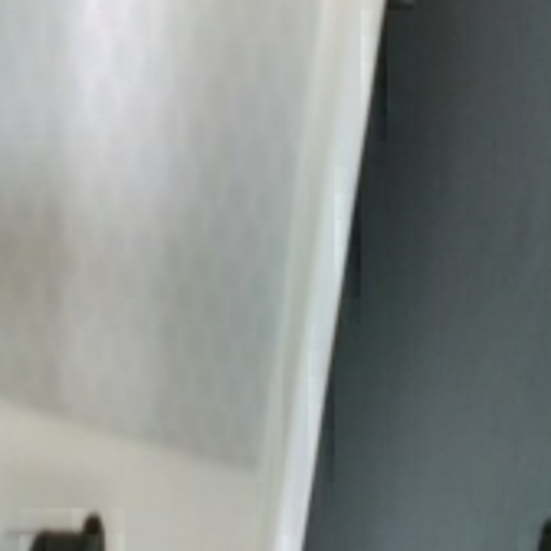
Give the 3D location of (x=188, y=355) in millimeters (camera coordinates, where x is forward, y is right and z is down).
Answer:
(130, -22, 11)

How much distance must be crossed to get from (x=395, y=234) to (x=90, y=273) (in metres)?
0.073

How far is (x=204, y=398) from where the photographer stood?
132 millimetres

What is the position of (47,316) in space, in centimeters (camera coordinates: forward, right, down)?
(12.8, -5.6, 0.6)

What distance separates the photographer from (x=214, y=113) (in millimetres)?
118

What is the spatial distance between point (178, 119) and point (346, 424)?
0.197ft

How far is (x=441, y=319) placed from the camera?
0.128 metres

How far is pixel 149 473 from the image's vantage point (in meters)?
0.131

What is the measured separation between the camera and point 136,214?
12.3 centimetres

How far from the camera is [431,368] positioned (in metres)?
0.131

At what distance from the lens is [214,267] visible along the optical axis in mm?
125

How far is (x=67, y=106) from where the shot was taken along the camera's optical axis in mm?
118
